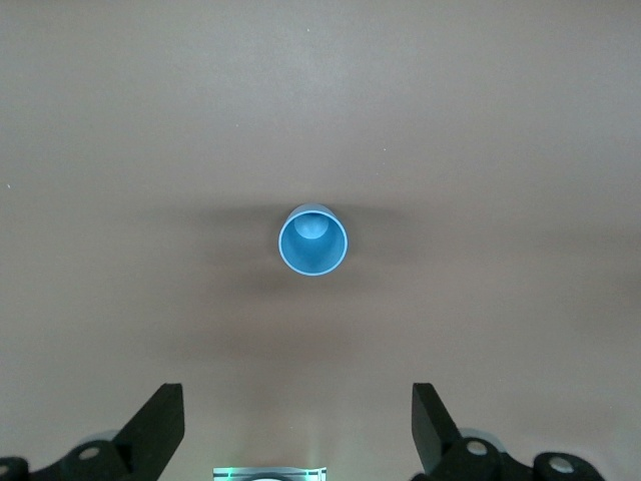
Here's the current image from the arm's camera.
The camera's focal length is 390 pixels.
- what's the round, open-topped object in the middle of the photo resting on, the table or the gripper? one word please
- table
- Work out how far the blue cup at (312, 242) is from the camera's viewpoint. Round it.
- Approximately 55cm.
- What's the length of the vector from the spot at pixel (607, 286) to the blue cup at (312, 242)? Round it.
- Approximately 48cm.
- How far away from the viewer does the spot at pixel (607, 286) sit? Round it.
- Approximately 61cm.
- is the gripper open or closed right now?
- the gripper is open.
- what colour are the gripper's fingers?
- the gripper's fingers are black.
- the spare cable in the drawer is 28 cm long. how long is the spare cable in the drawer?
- 28 cm long
